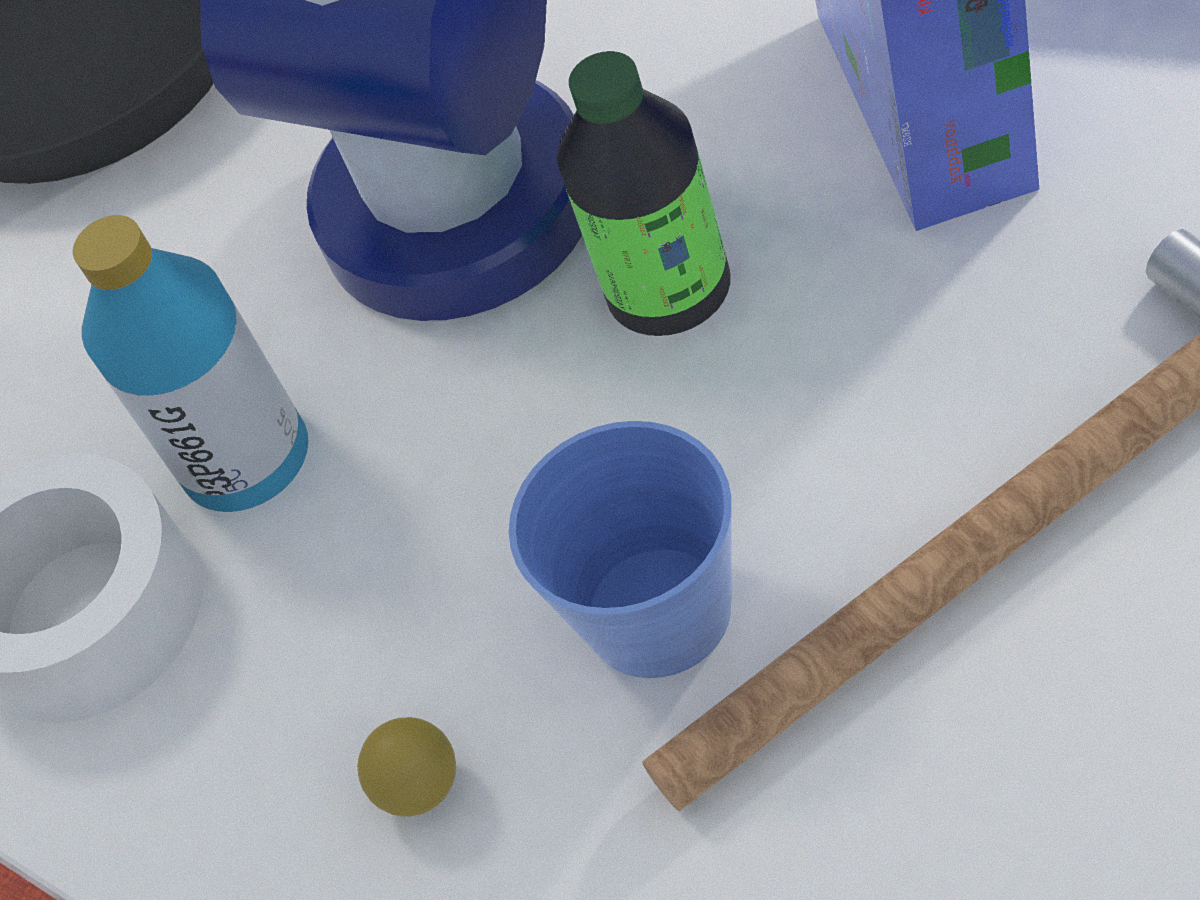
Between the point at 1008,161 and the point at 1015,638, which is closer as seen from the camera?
the point at 1015,638

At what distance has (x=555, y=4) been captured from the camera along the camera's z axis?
112.2 cm

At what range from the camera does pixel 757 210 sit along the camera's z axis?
3.306 feet

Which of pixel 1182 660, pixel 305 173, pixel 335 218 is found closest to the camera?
pixel 1182 660

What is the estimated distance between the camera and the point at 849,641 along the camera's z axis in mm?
837

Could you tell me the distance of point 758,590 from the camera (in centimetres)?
88.7

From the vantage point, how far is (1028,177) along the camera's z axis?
0.966 m

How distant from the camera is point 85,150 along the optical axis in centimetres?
109.7

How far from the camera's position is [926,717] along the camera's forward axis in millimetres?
837

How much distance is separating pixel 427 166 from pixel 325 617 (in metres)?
0.214

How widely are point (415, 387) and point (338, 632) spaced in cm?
13.4

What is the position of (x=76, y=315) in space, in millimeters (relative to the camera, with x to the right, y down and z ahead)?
(-271, -70, 1070)

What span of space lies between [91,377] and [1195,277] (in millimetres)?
537

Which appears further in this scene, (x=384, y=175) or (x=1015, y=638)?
(x=384, y=175)

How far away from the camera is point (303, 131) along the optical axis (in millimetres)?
1110

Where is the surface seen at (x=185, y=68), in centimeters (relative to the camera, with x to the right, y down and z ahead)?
(-21.9, -20.1, 109.1)

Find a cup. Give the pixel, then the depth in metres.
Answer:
[630,544], 0.902 metres

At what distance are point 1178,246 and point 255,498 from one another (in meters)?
0.435
